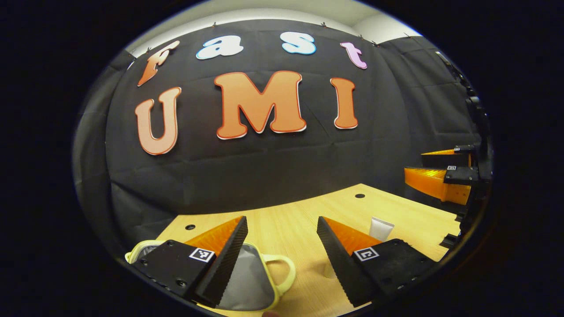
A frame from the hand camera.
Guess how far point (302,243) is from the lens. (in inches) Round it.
about 15 in
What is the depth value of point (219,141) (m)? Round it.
about 0.54 m
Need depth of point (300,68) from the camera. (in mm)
about 535 mm
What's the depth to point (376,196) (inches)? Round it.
about 24 in
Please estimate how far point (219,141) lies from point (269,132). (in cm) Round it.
about 21 cm
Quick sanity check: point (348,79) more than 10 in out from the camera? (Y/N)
Y
